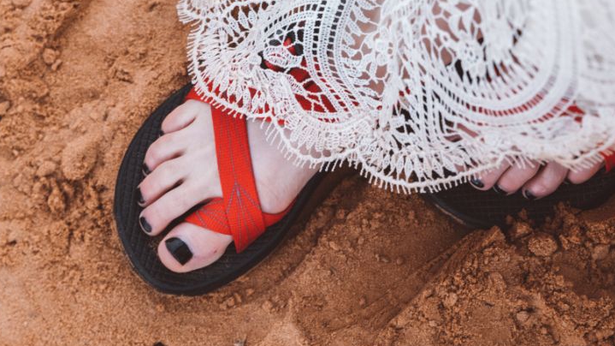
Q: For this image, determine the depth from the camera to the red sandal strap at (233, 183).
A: 63.8 centimetres
